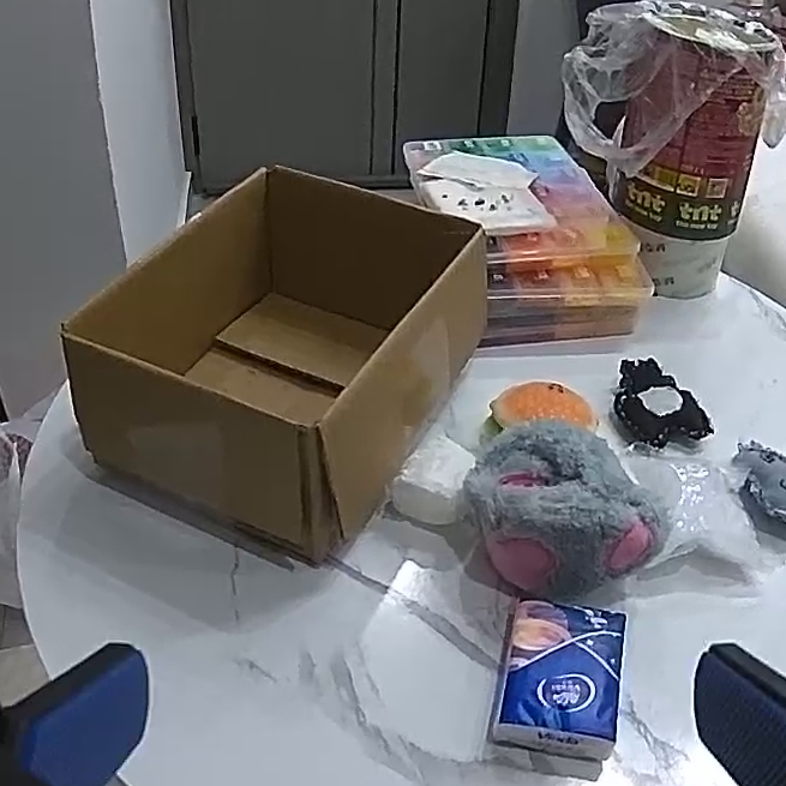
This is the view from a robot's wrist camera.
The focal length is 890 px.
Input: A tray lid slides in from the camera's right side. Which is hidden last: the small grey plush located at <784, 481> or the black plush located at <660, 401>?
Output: the black plush
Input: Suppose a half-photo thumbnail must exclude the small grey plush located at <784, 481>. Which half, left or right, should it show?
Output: left
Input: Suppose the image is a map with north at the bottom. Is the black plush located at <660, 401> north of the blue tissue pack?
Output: no
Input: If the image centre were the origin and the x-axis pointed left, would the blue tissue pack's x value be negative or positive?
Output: negative
